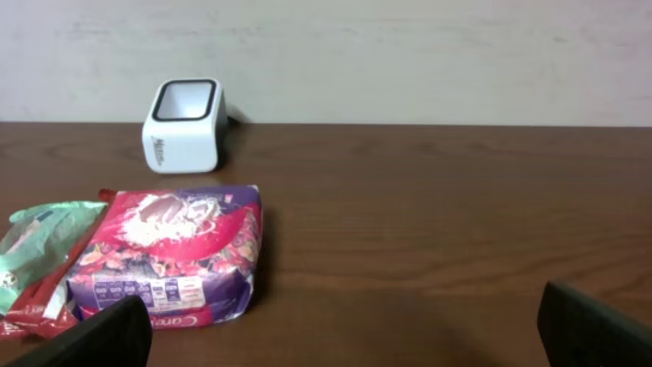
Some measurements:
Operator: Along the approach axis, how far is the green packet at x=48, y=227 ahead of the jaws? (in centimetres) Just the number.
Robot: 20.9
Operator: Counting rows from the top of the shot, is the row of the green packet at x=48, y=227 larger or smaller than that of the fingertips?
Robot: Smaller
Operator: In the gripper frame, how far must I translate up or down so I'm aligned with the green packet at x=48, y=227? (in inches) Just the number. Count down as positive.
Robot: 3.9
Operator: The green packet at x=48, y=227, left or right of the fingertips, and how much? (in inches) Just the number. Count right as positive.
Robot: -9.7
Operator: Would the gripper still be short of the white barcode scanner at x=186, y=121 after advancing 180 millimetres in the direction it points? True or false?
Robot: True
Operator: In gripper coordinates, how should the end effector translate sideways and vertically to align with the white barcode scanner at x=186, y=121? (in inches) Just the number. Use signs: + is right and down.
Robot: [-7.1, 2.1]
